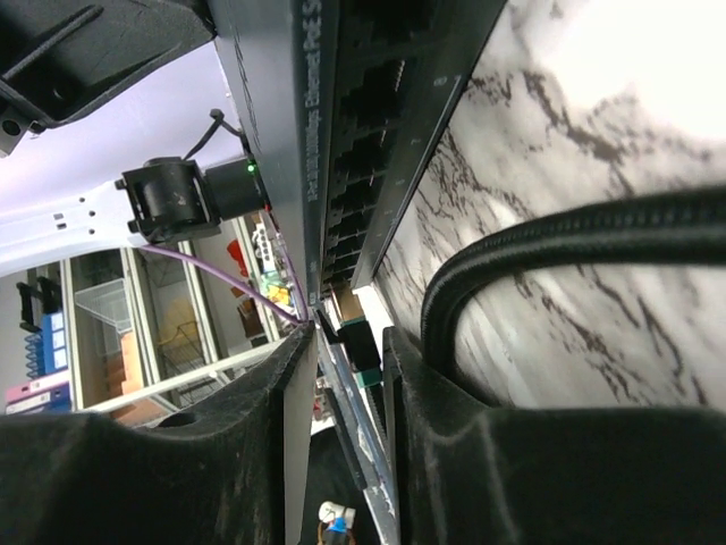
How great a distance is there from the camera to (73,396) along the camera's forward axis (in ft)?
7.084

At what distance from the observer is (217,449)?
52 mm

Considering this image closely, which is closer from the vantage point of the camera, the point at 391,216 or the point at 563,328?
the point at 563,328

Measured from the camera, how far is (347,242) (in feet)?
0.373

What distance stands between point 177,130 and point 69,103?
24.77 inches

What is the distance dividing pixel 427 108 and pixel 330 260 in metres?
0.058

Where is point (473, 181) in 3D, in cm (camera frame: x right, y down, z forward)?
(1.7, -1.5, 7.0)

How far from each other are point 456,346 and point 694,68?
0.078 meters

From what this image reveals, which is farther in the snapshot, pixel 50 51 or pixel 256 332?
pixel 256 332

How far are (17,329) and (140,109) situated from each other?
91.91 inches

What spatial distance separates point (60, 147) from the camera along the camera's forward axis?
26.91 inches

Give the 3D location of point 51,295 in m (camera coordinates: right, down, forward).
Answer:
(-1.778, 0.114, 2.481)

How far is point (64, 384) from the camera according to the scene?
2236mm

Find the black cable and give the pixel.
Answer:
(567, 256)

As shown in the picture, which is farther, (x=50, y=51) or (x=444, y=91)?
(x=50, y=51)

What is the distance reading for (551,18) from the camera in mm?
44

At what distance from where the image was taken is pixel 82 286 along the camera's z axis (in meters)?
2.587

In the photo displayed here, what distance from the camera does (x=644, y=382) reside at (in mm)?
49

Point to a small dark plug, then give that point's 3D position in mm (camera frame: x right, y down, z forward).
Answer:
[361, 344], at (-2, 21, 139)
